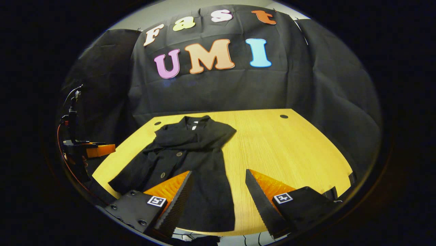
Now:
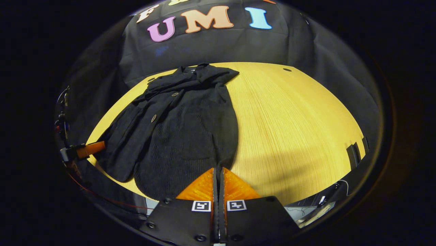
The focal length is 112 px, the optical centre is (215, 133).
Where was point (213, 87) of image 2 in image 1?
[210, 152]
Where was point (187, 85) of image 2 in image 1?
[189, 148]
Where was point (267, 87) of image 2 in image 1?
[258, 148]
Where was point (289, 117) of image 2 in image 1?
hidden
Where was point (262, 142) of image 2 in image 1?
[240, 206]
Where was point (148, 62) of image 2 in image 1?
[155, 100]
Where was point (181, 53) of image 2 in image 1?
[186, 97]
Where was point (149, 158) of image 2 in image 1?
hidden
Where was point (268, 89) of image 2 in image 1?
[259, 150]
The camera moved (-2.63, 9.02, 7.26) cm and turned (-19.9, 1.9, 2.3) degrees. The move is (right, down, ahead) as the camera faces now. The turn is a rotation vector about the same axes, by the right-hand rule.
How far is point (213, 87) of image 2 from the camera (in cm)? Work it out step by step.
In image 1: (210, 152)
Lens distortion: too large to triangulate
Estimated depth ≈ 31.6 cm
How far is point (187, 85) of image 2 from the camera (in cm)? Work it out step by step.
In image 1: (189, 148)
Lens distortion: too large to triangulate
Estimated depth ≈ 31.1 cm
